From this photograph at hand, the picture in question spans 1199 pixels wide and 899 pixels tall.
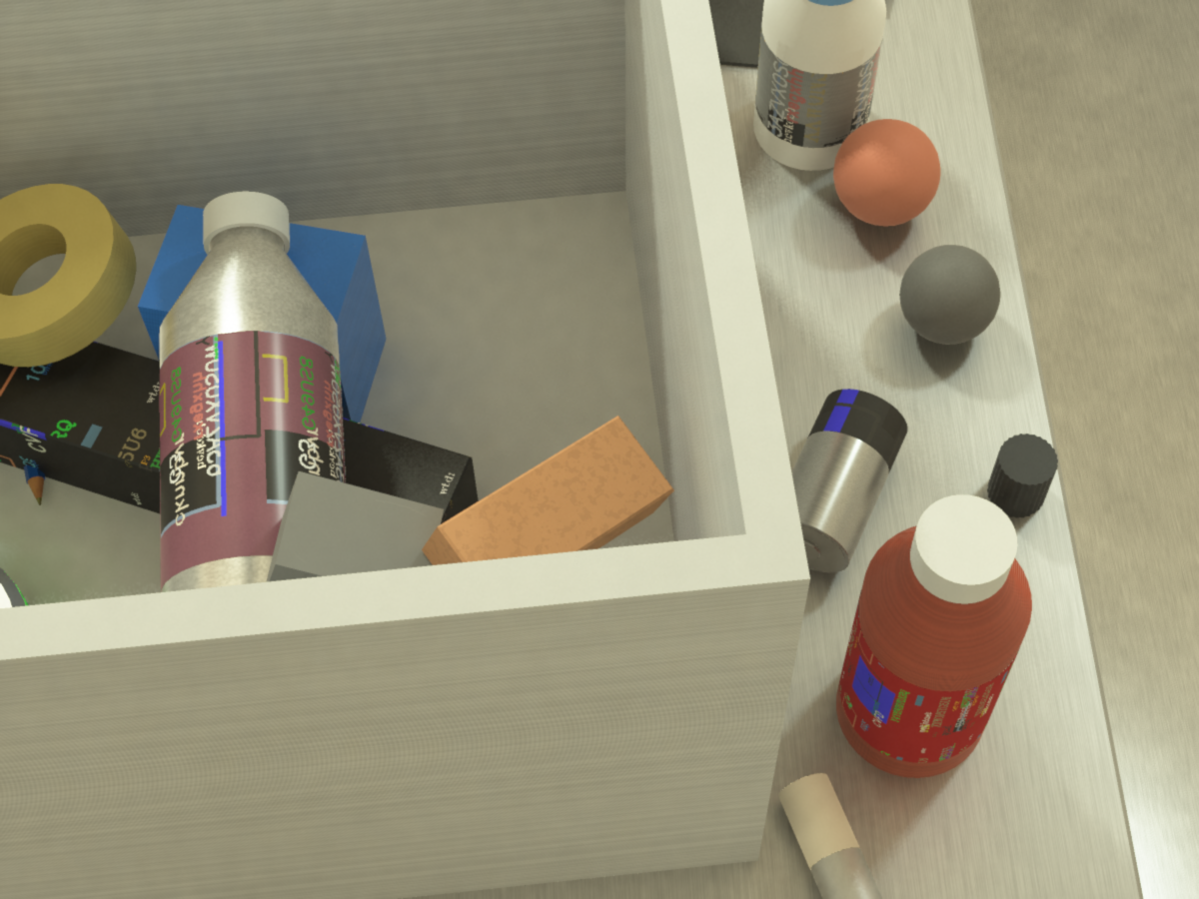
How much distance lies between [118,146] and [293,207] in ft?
0.251

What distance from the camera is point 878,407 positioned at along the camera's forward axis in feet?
2.327

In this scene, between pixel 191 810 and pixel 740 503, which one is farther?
pixel 191 810

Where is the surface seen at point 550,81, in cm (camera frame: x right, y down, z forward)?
(-1.9, -14.0, 73.3)

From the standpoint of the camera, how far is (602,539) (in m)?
0.583

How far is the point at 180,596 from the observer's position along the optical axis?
0.467m

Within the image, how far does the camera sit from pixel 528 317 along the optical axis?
2.515ft

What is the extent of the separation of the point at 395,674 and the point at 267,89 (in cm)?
30.7

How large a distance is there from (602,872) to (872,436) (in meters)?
0.185

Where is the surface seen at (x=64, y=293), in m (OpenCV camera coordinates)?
(-0.192, -0.056, 0.692)

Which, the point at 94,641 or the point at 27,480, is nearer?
the point at 94,641

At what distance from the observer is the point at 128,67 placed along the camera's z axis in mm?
702

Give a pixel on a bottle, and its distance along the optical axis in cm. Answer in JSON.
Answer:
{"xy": [933, 638], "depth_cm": 58.7}

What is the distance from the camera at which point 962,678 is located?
596 mm

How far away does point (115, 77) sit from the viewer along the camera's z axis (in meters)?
0.706

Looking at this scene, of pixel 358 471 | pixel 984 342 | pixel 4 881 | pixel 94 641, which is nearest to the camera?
pixel 94 641

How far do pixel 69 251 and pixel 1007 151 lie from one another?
1347 mm

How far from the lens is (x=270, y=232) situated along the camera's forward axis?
673 millimetres
